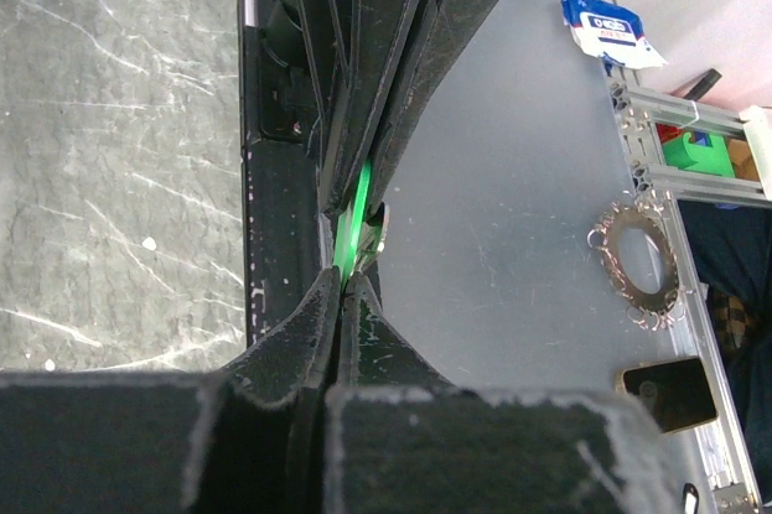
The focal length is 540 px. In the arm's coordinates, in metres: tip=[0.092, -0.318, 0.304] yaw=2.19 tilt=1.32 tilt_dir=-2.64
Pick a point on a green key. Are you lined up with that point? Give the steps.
Green key: pixel (353, 224)
Going straight down, the gripper lands at: (198, 383)
Error right in the image ~ -0.003 m
Error up in the image ~ 0.013 m
Image right, in the arm's axes = (cos(yaw), sin(yaw)) = (cos(2.19), sin(2.19)) = (-0.580, 0.814)
Image up, in the arm's axes = (-sin(yaw), cos(yaw)) = (-0.814, -0.580)
Move = error right * image right + error up * image up = -0.003 * (-0.580, 0.814) + 0.013 * (-0.814, -0.580) = (-0.009, -0.010) m
Target = tip + move = (0.092, -0.318) + (-0.009, -0.010) = (0.083, -0.328) m
Distance to move = sqrt((-0.009)**2 + (-0.010)**2) = 0.013 m
Lined up (within 0.02 m)? 0.013 < 0.02, so yes
